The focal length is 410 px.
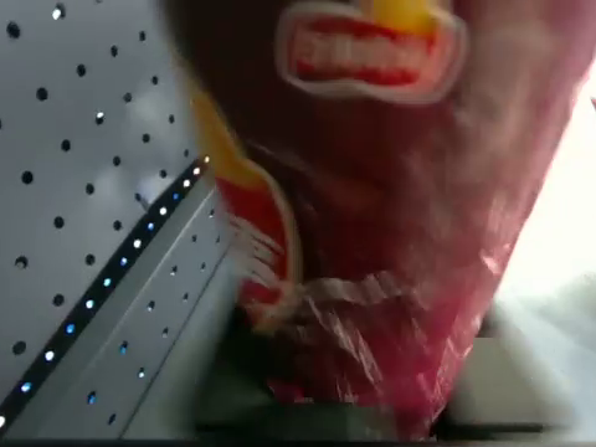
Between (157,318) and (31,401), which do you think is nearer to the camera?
(31,401)

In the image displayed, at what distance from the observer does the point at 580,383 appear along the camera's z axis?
0.650ft

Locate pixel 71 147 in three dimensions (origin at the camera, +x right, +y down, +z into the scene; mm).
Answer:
(-114, -39, 208)

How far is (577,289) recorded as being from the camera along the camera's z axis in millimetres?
241

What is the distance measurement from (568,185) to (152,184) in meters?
0.316

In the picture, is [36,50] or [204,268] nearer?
[36,50]

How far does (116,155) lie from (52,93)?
0.046 m

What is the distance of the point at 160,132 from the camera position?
26.8cm

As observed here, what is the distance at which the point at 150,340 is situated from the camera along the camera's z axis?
0.236m

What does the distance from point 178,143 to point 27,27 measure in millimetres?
108

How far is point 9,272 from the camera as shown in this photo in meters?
0.177

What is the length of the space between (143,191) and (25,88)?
0.270ft

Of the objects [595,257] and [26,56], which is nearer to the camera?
[26,56]

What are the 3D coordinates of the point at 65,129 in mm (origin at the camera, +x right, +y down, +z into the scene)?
(-115, -47, 205)

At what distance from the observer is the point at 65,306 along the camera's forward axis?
19.8 cm

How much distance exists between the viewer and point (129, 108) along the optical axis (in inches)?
9.61

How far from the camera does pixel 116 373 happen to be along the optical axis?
0.696ft

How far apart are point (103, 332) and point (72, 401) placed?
3.4cm

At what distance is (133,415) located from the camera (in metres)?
0.220

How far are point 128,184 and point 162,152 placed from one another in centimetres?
3.7

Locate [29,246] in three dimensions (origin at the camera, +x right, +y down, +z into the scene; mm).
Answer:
(-121, 10, 186)
